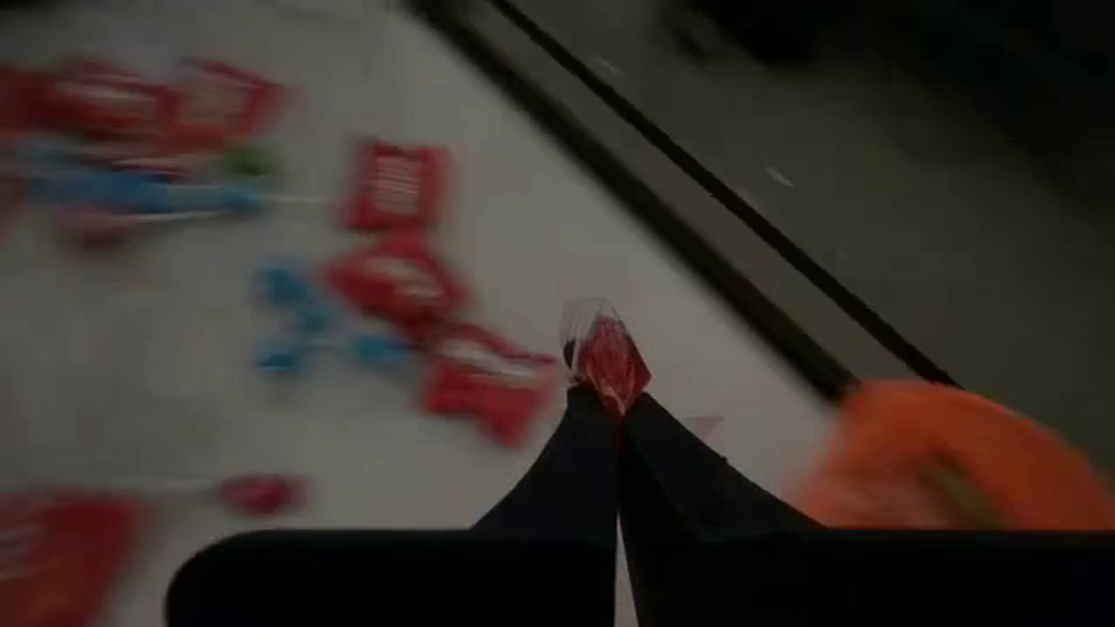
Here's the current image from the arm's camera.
The picture puts the red packet near (401, 173) at a depth of 41.7 centimeters.
The red packet near (401, 173) is approximately 6.2 centimeters in width.
